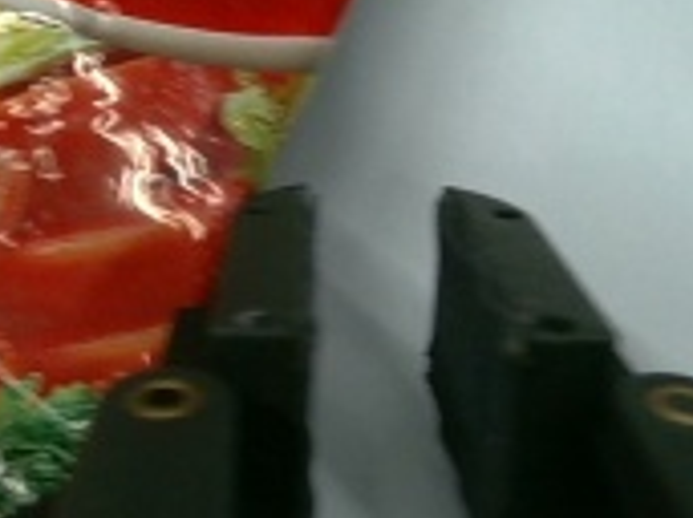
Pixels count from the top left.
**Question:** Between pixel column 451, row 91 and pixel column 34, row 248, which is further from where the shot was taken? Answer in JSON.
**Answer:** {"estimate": "pixel column 451, row 91"}

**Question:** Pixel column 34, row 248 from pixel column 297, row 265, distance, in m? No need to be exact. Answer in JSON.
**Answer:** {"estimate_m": 0.03}

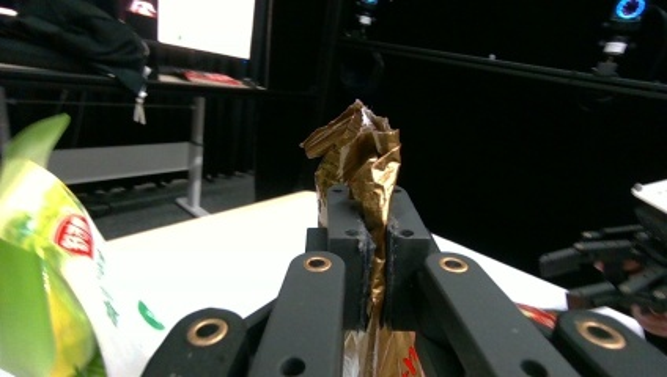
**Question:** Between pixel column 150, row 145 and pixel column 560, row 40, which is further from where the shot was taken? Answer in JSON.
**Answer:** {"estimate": "pixel column 150, row 145"}

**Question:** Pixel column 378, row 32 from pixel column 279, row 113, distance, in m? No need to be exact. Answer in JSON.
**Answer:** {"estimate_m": 0.56}

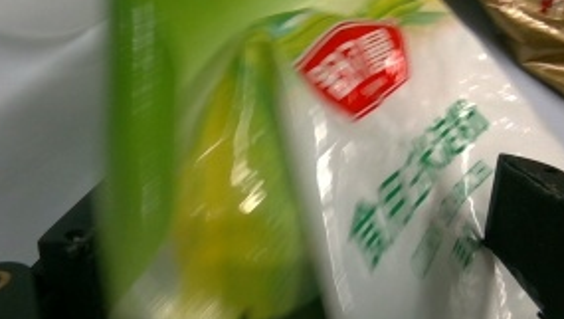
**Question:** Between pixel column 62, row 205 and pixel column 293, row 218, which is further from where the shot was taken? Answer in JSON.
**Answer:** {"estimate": "pixel column 62, row 205"}

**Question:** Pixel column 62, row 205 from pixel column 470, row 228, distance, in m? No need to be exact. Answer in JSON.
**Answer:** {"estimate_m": 0.10}

